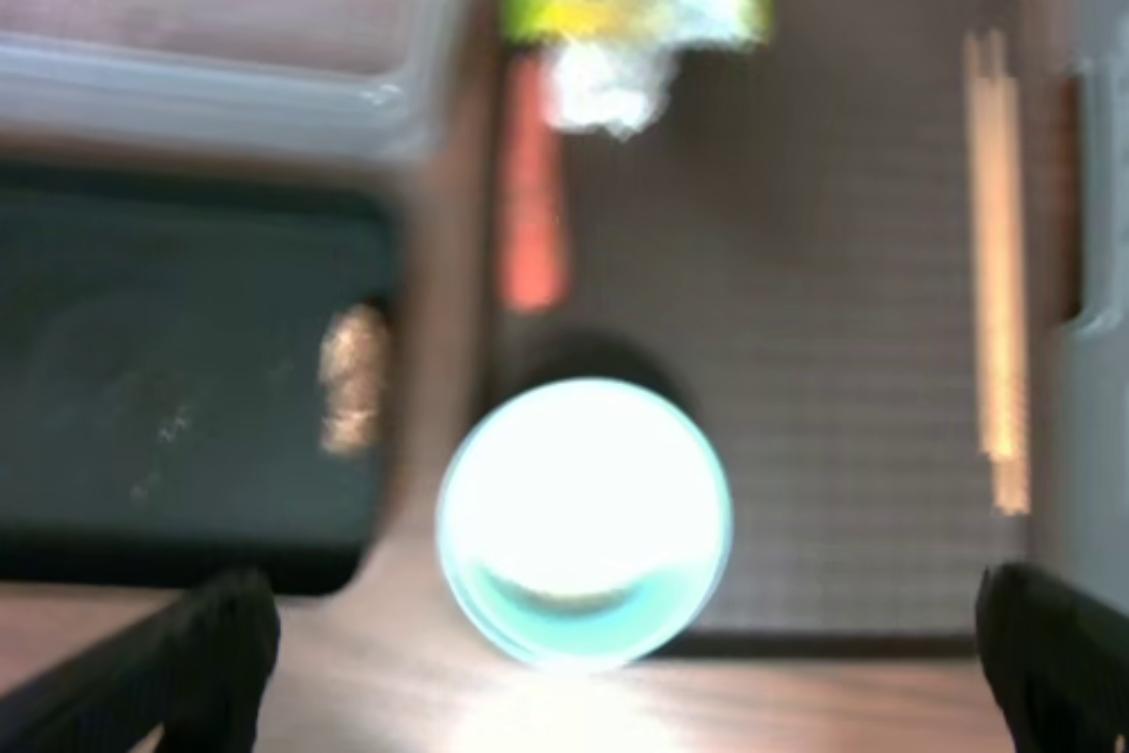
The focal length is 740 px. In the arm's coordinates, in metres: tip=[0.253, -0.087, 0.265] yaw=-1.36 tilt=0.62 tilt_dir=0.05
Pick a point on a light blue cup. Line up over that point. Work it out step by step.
Light blue cup: pixel (585, 516)
Going straight down, the gripper lands at: (561, 496)
Offset right in the picture ~ 0.011 m
Offset up in the picture ~ -0.010 m
Picture right, in the arm's axes = (cos(yaw), sin(yaw)) = (cos(-1.36), sin(-1.36)) = (0.209, -0.978)
Picture up, in the arm's axes = (-sin(yaw), cos(yaw)) = (0.978, 0.209)
Move = offset right * picture right + offset up * picture up = 0.011 * (0.209, -0.978) + (-0.010) * (0.978, 0.209) = (-0.007, -0.013) m
Target = tip + move = (0.253, -0.087) + (-0.007, -0.013) = (0.246, -0.100) m
Length of the move = sqrt((-0.007)**2 + (-0.013)**2) = 0.015 m
Lined up before the move (within 0.02 m)? 0.015 < 0.02, so yes
